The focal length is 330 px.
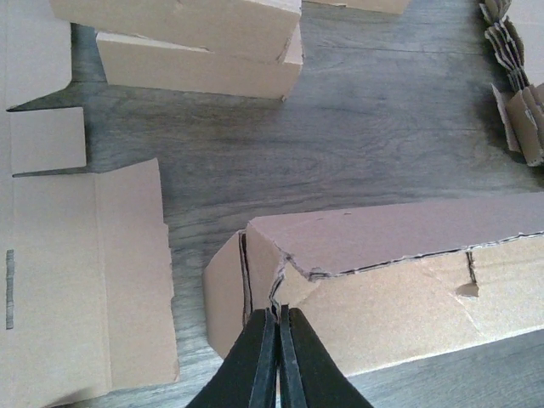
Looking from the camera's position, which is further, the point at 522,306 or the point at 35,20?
the point at 35,20

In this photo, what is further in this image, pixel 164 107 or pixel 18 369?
pixel 164 107

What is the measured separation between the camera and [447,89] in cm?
45.5

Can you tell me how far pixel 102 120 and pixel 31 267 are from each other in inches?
5.56

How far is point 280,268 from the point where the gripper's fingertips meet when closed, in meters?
0.018

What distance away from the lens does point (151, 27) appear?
0.854 feet

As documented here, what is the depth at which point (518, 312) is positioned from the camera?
152 millimetres

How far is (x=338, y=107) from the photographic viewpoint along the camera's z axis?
1.287ft

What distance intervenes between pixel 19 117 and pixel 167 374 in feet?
0.811

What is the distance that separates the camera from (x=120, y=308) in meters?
0.258

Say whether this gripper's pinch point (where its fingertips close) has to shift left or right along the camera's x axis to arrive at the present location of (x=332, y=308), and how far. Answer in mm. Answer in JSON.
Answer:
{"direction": "right", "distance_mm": 21}

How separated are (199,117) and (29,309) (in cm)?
21.9

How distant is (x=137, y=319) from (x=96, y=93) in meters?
0.214

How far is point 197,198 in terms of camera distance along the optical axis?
314mm

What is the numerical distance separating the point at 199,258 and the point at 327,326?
19.7 cm

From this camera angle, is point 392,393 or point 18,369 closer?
point 18,369

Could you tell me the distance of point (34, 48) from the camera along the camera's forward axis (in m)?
0.296

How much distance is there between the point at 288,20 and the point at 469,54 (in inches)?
14.67

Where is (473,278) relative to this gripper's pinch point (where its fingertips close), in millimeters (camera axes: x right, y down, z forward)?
(88, -3, 52)

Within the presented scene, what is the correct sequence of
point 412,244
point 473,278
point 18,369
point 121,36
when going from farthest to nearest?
point 121,36 > point 18,369 > point 473,278 > point 412,244

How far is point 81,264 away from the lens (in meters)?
0.267

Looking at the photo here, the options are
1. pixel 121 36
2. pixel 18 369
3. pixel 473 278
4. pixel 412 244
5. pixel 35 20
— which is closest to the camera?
pixel 412 244

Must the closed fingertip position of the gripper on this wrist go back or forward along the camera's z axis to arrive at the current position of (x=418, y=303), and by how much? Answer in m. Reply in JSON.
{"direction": "forward", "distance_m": 0.041}

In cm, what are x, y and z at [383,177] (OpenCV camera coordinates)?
(12.4, -3.4, 38.2)

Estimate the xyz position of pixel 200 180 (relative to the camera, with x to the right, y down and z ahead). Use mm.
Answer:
(-72, -25, 320)

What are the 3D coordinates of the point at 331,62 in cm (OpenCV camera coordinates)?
(6.8, -17.8, 40.9)

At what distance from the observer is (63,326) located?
252 millimetres
